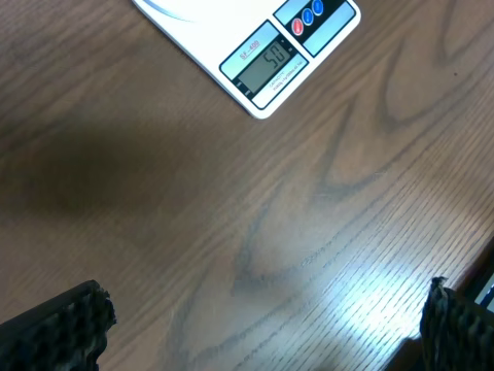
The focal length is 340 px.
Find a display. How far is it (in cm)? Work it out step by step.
Position in the image: (273, 58)
Endpoints: (246, 85), (283, 48)
Apparent size = sqrt((283 - 246)^2 + (85 - 48)^2) = 52 px
Physical size: about 5.0 cm
Distance from the camera = focal length * physical size / apparent size = 340 * 5.0 / 52 = 32.7 cm
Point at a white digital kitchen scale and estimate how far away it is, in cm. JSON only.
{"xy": [259, 41], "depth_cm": 30.6}
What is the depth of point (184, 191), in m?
0.302
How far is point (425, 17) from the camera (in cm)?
35.4
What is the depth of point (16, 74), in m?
0.294
